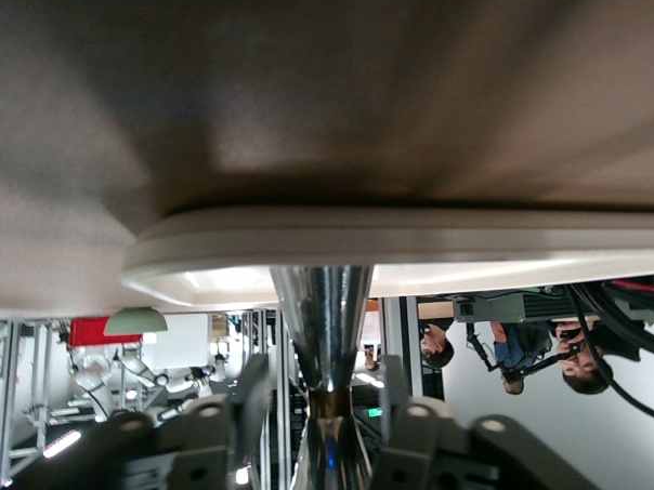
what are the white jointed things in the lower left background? robot arms
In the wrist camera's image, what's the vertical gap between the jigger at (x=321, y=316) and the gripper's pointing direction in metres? Roughly 0.043m up.
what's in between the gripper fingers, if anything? a shiny steel jigger
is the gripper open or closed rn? open, fingers apart
